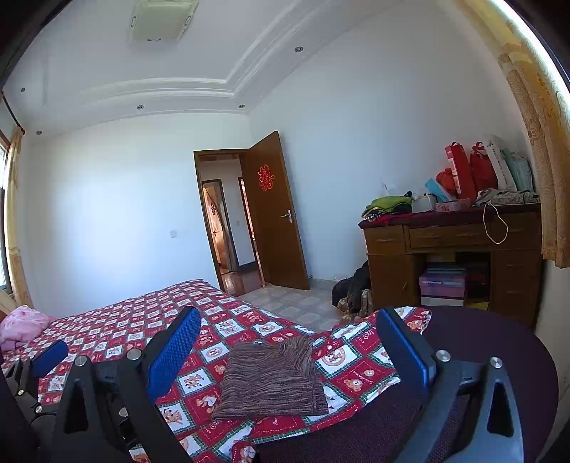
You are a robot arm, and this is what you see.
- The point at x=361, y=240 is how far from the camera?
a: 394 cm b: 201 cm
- b: 201 cm
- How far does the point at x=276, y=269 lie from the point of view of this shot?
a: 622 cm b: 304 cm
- b: 304 cm
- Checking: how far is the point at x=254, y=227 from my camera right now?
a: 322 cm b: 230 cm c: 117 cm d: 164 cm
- a: 322 cm
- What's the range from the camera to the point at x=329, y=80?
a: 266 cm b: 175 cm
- b: 175 cm
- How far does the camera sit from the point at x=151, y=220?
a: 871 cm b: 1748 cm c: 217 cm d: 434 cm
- c: 217 cm
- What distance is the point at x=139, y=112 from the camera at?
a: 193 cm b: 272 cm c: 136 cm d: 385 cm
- a: 193 cm
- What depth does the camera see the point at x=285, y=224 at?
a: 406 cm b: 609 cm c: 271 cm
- c: 271 cm
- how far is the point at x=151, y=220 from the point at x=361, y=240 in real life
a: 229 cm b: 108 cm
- a: 229 cm
